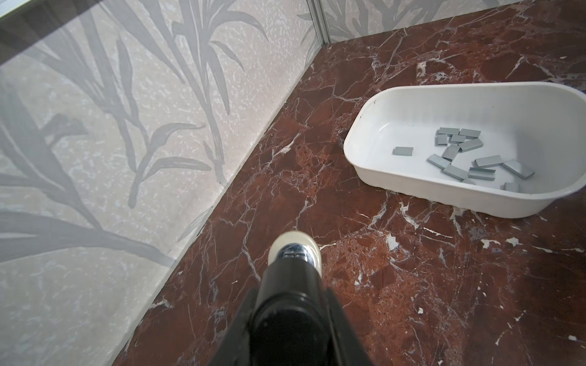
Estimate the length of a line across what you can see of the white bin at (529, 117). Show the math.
Physical size ~ 16.8 cm
Edge pixels: (464, 84), (464, 208)
Size in pixels = 208 - 84 = 124 px
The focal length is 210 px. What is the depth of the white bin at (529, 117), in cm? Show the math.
Depth = focal length * physical size / size in pixels = 210 * 16.8 / 124 = 28.5 cm
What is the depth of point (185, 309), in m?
0.364
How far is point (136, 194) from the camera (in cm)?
39.1
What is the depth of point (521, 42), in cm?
37.2
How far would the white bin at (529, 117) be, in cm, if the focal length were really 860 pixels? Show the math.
Depth = focal length * physical size / size in pixels = 860 * 16.8 / 124 = 116.5 cm
